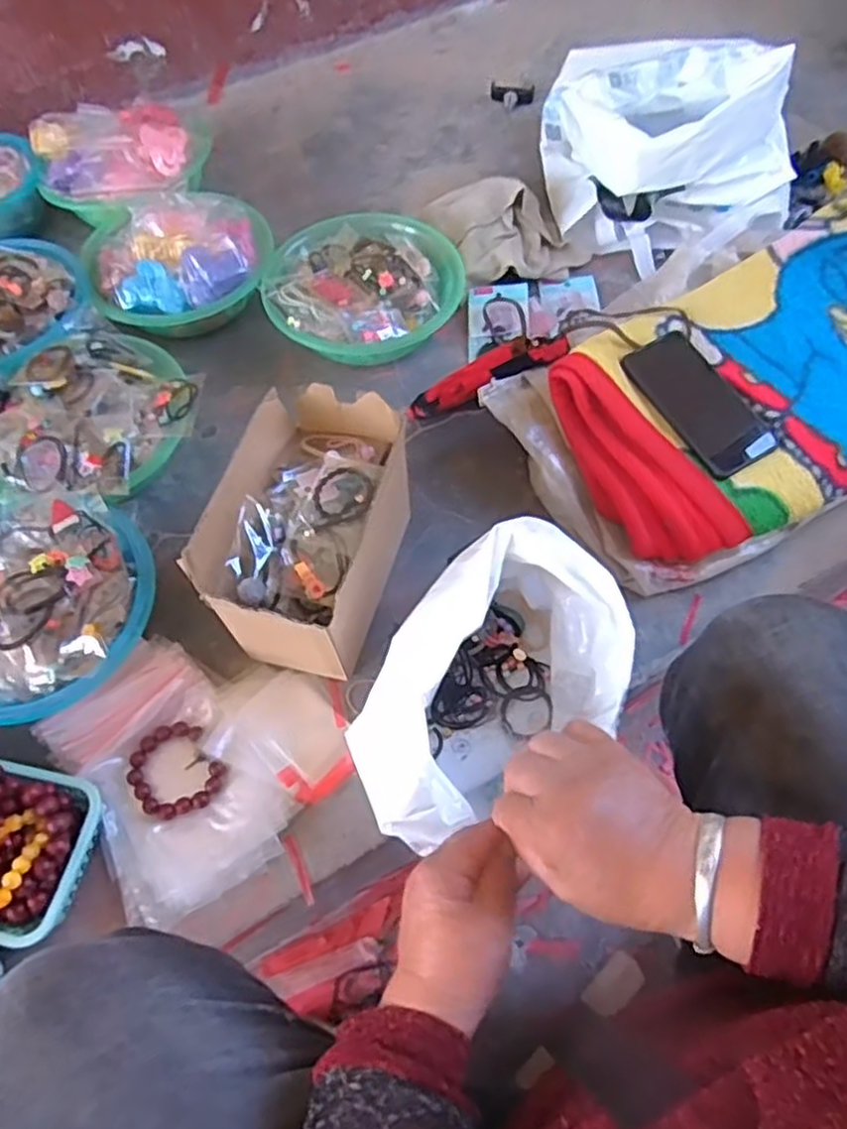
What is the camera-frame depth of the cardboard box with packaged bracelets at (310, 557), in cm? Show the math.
Edges: (371, 392), (269, 665)
True size across the line of sight ≈ 26.8 cm
Size in the image = sqrt((371 - 269)^2 + (665 - 392)^2) = 291 px
Focal length ≈ 710 px
Depth = focal length * true size / size in the image = 710 * 26.8 / 291 = 65.4 cm
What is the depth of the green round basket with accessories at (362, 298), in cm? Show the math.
Edges: (259, 288), (466, 288)
True size across the line of sight ≈ 25.9 cm
Size in the image = 466 - 259 = 207 px
Depth = focal length * true size / size in the image = 710 * 25.9 / 207 = 88.8 cm
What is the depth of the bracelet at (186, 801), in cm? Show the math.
Edges: (143, 813), (221, 761)
True size across the line of sight ≈ 8.4 cm
Size in the image = sqrt((221 - 143)^2 + (813 - 761)^2) = 94 px
Depth = focal length * true size / size in the image = 710 * 8.4 / 94 = 63.4 cm
